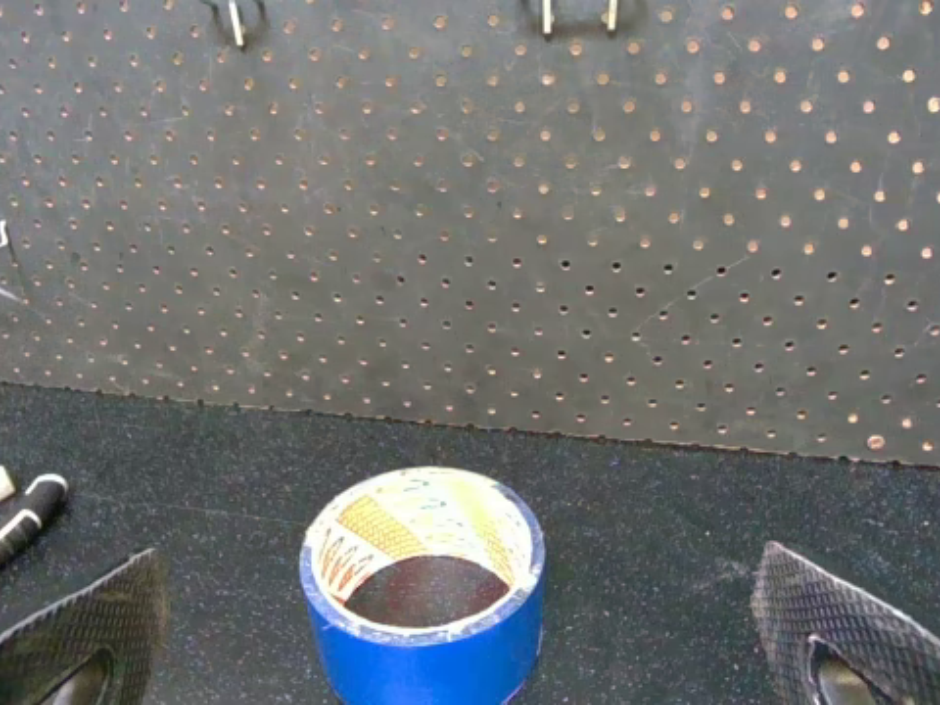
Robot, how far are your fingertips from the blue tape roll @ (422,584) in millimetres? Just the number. 204
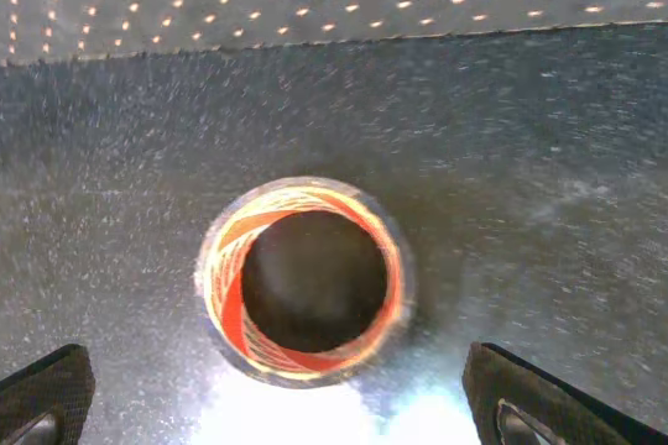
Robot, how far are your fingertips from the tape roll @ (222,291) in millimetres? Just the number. 95
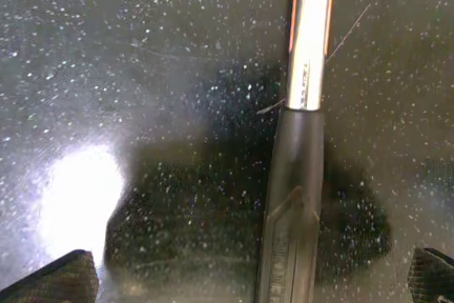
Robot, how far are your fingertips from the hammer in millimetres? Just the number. 28
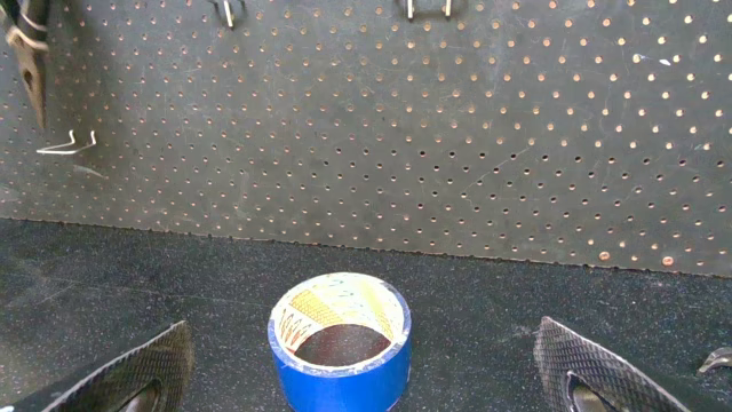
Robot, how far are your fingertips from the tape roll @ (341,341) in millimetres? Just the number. 203
